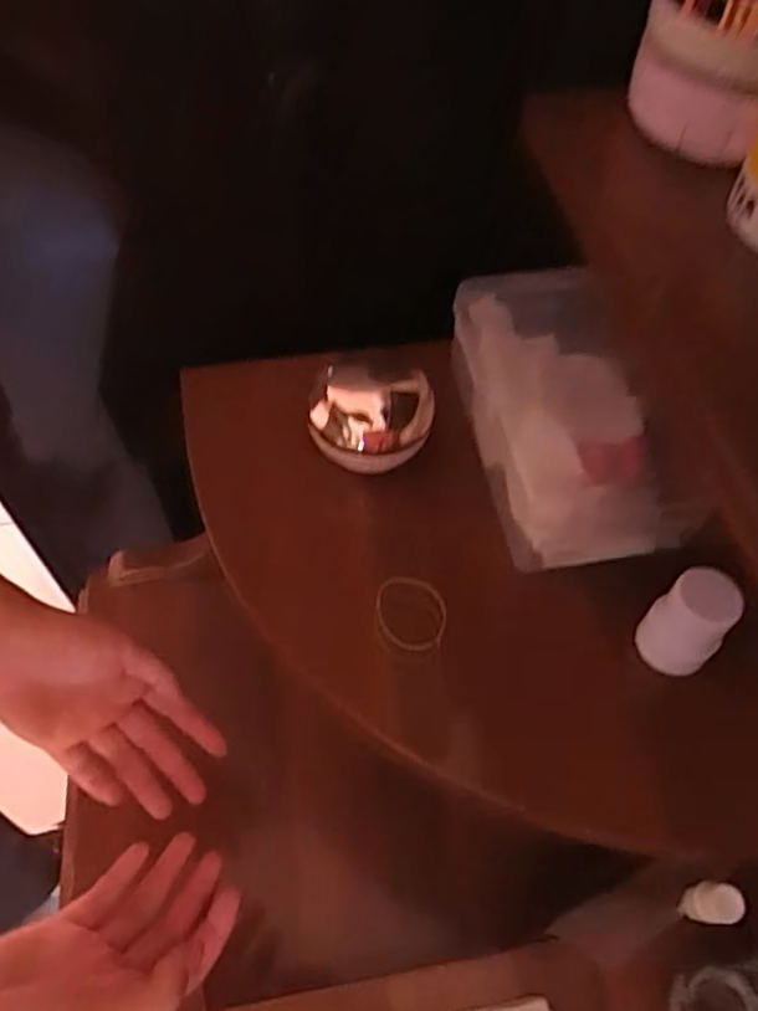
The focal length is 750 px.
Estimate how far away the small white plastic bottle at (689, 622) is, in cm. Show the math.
Endpoints: (726, 574), (653, 670)
Actual size ≈ 6.1 cm
Size in pixels = √((726 - 653)² + (670 - 574)²) = 121 px
Distance from the camera = focal length × actual size / size in pixels = 750 × 6.1 / 121 = 37.8 cm
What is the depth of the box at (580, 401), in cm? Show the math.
Endpoints: (514, 273), (606, 561)
Actual size ≈ 18.0 cm
Size in pixels = √((606 - 514)² + (561 - 273)²) = 302 px
Distance from the camera = focal length × actual size / size in pixels = 750 × 18.0 / 302 = 44.7 cm
